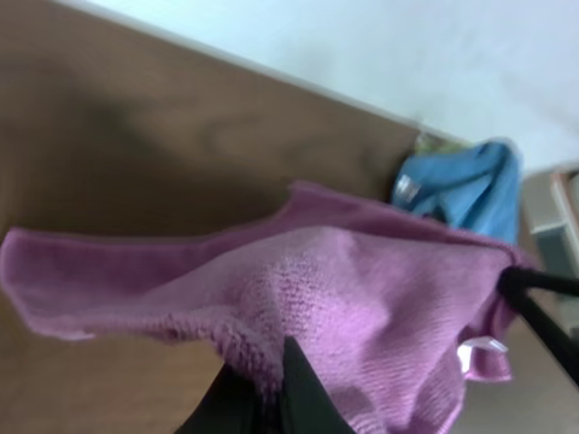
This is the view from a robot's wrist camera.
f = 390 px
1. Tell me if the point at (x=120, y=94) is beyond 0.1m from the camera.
yes
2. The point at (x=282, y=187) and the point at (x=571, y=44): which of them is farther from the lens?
the point at (x=571, y=44)
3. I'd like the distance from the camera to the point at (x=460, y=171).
0.545m
